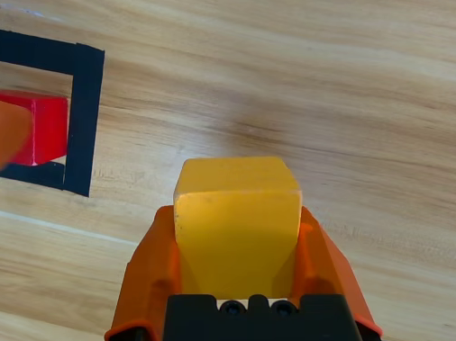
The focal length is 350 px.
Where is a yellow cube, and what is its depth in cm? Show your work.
Position in the image: (237, 204)
Opposite edges: (175, 228), (298, 228)
Apparent size = 298 - 175 = 123 px
True size: about 4.1 cm
Distance = focal length * true size / apparent size = 350 * 4.1 / 123 = 11.7 cm
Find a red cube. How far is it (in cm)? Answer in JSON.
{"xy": [47, 143], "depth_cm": 22.6}
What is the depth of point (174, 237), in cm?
12.2
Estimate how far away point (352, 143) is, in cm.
23.1
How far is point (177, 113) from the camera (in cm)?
23.6
